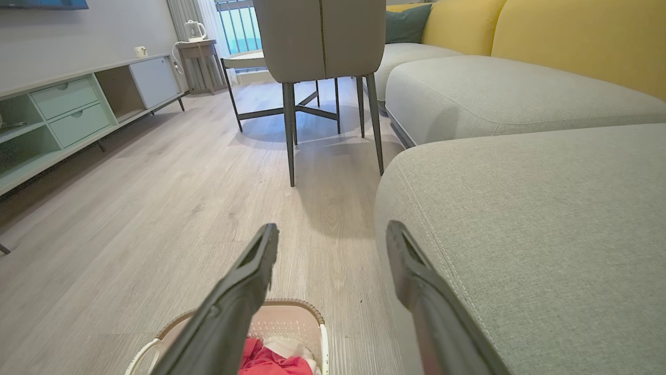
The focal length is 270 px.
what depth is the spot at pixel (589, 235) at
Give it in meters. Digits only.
0.268
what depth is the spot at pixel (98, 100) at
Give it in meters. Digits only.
1.534
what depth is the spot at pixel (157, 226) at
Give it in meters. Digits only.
0.976
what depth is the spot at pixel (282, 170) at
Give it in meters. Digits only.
1.239
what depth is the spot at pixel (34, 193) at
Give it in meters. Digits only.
1.362
